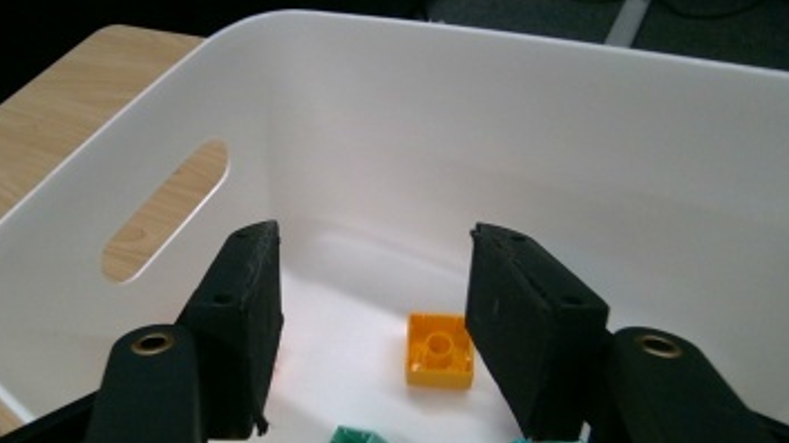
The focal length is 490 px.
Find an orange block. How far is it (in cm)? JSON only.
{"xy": [441, 352], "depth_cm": 23.6}
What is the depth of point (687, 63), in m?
0.15
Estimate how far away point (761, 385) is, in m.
0.20
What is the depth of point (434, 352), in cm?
23.5
